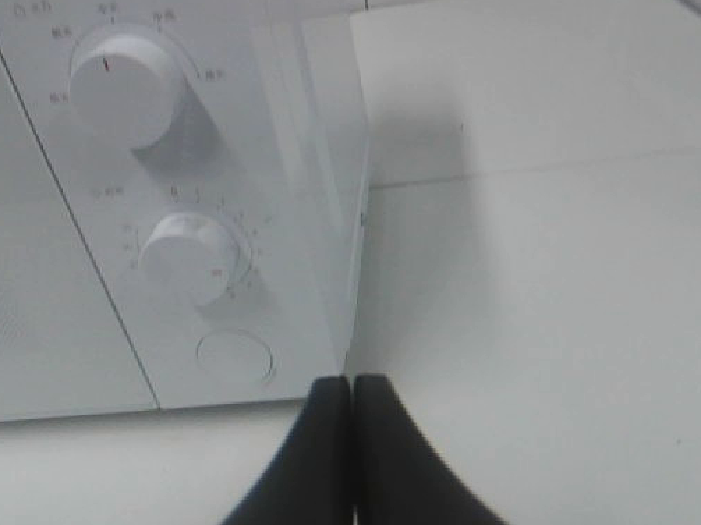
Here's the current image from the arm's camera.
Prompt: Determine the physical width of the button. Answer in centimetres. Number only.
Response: 3.5

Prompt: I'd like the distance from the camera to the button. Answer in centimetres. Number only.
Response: 32.4

